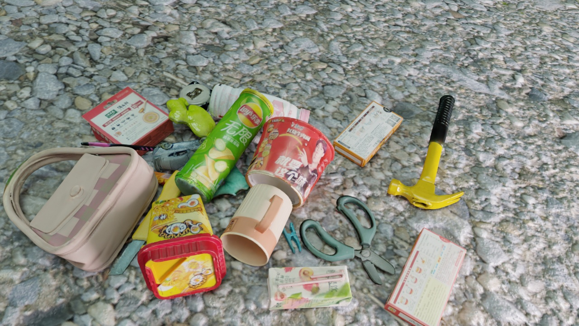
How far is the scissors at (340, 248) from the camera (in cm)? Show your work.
Edge pixels: (340, 196), (392, 274)
Real span across the line of sight: about 15.8 cm
Span in pixels = sqrt((392 - 340)^2 + (274 - 196)^2) = 94 px
Focal length: about 420 px
Distance from the camera = focal length * real span / span in pixels = 420 * 15.8 / 94 = 70.6 cm
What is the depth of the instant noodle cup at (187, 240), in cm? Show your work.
Edge pixels: (182, 196), (182, 296)
Real span across the line of sight: about 15.1 cm
Span in pixels = 296 - 196 = 100 px
Distance from the camera = focal length * real span / span in pixels = 420 * 15.1 / 100 = 63.4 cm
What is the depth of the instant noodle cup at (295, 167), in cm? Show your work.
Edge pixels: (285, 116), (251, 187)
Real span across the line of sight: about 13.5 cm
Span in pixels = sqrt((285 - 251)^2 + (187 - 116)^2) = 79 px
Distance from the camera = focal length * real span / span in pixels = 420 * 13.5 / 79 = 71.8 cm
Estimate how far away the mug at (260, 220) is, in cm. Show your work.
Edge pixels: (275, 187), (238, 260)
Real span across the line of sight: about 12.9 cm
Span in pixels = sqrt((275 - 238)^2 + (260 - 187)^2) = 82 px
Distance from the camera = focal length * real span / span in pixels = 420 * 12.9 / 82 = 66.1 cm
